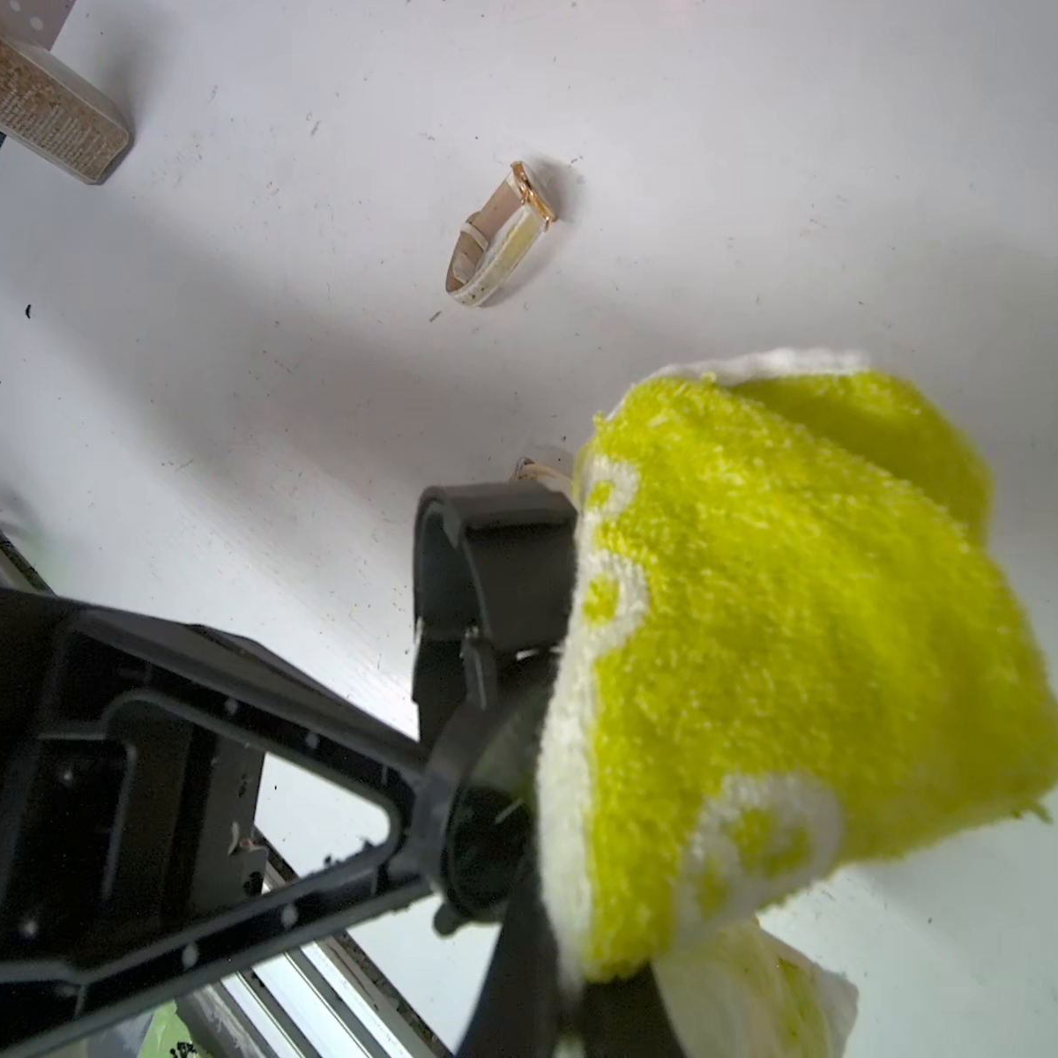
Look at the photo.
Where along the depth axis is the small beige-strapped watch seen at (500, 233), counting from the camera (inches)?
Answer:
12 inches
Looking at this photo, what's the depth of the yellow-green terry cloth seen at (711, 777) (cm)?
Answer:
7 centimeters
